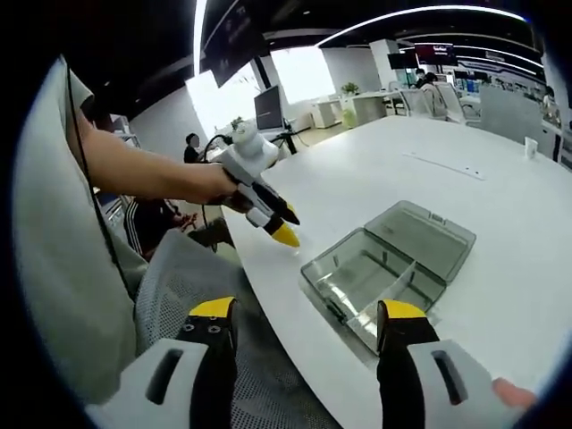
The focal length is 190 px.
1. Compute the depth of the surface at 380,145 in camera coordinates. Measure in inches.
Depth: 25.7 inches.
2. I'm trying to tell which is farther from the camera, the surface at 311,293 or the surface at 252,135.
The surface at 311,293.
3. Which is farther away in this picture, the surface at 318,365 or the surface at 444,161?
Looks like the surface at 444,161.
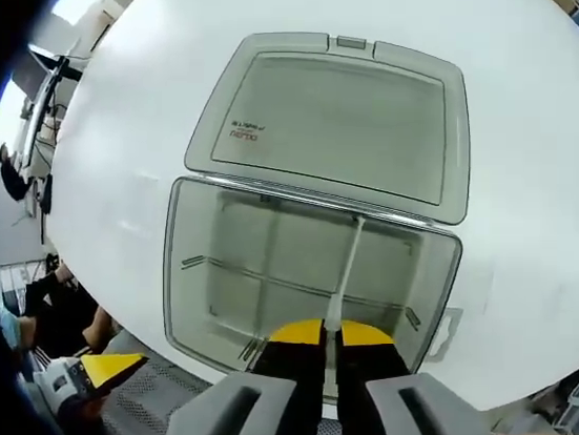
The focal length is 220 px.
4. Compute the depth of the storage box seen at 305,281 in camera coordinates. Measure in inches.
Depth: 5.8 inches.
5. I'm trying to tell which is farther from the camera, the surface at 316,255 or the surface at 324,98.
The surface at 316,255.
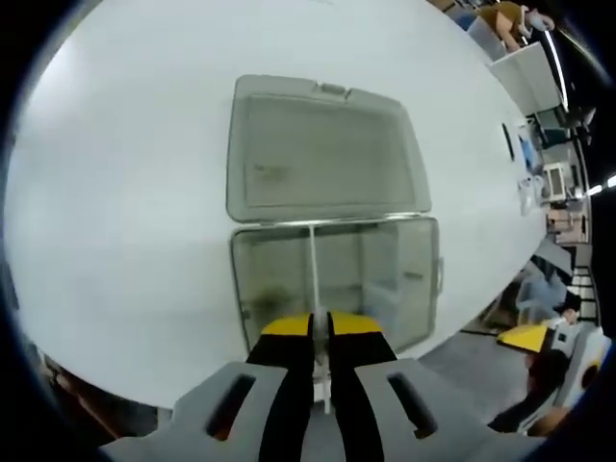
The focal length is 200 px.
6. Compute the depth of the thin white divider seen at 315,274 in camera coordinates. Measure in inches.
Depth: 6.5 inches.
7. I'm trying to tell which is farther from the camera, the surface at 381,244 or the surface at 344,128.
The surface at 381,244.
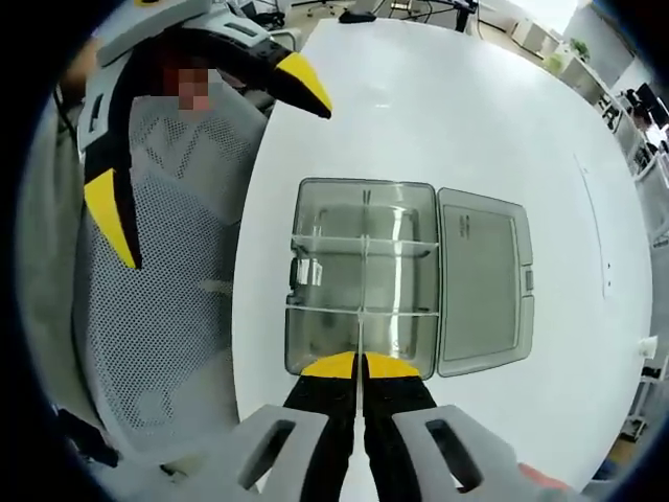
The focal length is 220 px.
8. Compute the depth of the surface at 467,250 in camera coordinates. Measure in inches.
Depth: 7.3 inches.
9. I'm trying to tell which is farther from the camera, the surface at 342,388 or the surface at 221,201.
The surface at 221,201.
